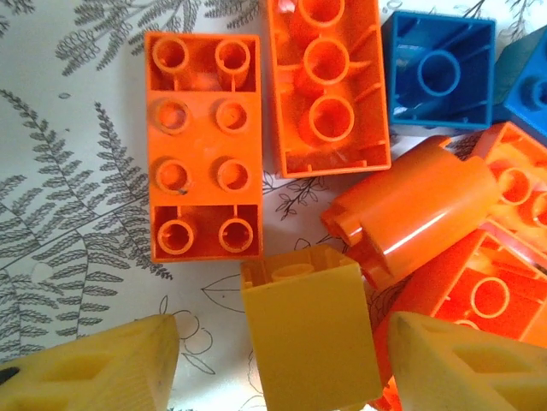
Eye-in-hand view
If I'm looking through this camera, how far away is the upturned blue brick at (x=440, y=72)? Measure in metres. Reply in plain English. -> The upturned blue brick at (x=440, y=72) has a depth from the camera of 0.102 m.
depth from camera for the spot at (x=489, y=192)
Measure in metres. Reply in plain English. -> The spot at (x=489, y=192) has a depth from the camera of 0.092 m.
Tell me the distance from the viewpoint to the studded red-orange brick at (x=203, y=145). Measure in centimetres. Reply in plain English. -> The studded red-orange brick at (x=203, y=145) lies at roughly 9.2 cm from the camera.
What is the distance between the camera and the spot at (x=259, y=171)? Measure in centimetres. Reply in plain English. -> Looking through the camera, the spot at (x=259, y=171) is about 9.4 cm away.
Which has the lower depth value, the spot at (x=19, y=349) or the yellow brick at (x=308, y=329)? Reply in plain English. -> Depth-wise, of the spot at (x=19, y=349) and the yellow brick at (x=308, y=329), the nearer is the yellow brick at (x=308, y=329).
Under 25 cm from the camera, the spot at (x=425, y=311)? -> Yes
